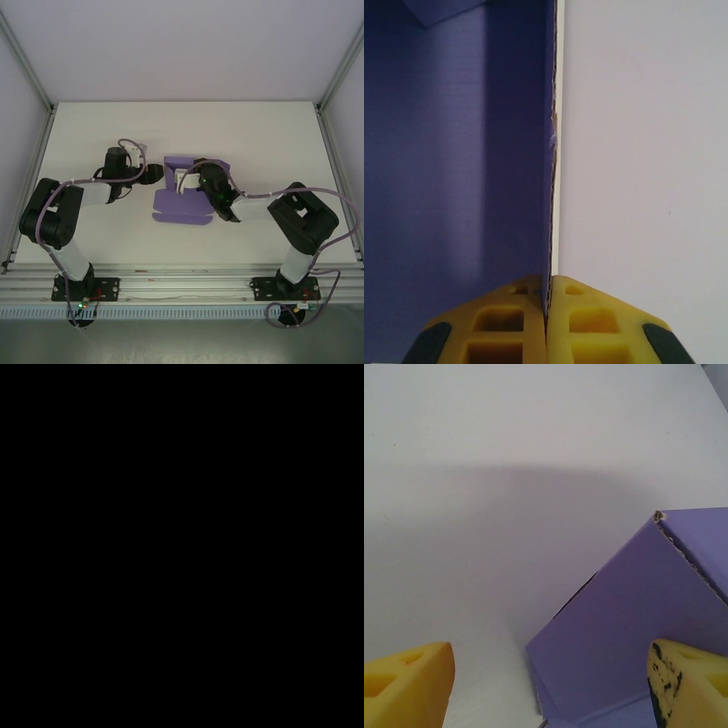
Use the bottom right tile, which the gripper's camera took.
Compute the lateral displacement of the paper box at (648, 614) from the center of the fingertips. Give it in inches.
That's 1.2 in right.
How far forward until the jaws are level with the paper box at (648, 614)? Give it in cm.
It's 0.6 cm.
